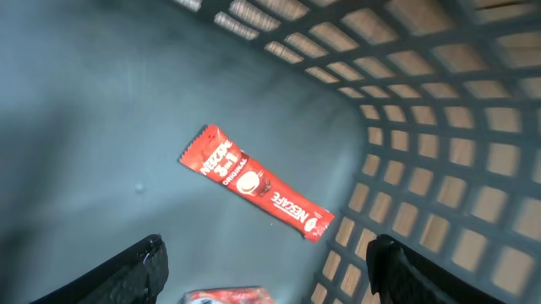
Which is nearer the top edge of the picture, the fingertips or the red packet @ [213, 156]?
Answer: the red packet @ [213, 156]
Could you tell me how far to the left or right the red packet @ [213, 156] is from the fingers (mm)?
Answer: 39 to the left
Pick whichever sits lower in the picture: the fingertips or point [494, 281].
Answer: point [494, 281]
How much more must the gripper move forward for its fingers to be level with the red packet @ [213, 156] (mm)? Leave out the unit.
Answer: 99
